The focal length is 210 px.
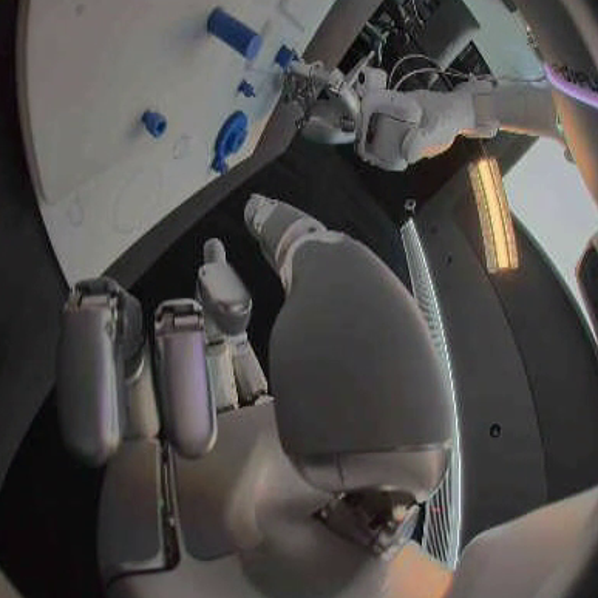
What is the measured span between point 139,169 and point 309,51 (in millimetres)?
369

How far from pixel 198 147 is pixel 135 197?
3.67 inches

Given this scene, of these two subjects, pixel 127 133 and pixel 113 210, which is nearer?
pixel 127 133

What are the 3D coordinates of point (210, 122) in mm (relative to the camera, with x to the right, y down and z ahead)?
(-97, -160, 187)

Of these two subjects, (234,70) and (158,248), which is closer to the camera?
(234,70)

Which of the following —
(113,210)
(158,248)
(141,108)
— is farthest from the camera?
(158,248)

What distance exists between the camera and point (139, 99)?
0.085 m

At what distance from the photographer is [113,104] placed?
0.069m

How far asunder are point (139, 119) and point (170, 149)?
5.8cm

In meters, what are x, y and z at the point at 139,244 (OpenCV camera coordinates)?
(-0.200, -0.052, 0.209)

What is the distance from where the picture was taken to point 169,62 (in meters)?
0.085

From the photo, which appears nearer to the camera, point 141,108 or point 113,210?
point 141,108

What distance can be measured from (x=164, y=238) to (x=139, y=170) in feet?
0.518

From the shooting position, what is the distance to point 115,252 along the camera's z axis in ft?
0.523

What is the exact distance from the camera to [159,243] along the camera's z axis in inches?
10.41

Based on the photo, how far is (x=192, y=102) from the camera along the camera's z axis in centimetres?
13.7

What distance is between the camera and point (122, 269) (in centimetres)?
19.7

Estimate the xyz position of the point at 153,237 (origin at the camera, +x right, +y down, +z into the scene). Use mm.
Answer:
(-198, -66, 234)

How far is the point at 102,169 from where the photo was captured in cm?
9.1

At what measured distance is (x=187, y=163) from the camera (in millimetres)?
198

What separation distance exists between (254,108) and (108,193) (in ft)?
0.809

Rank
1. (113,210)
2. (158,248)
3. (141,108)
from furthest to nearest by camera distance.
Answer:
(158,248) > (113,210) > (141,108)

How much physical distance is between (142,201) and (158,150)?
0.161 feet
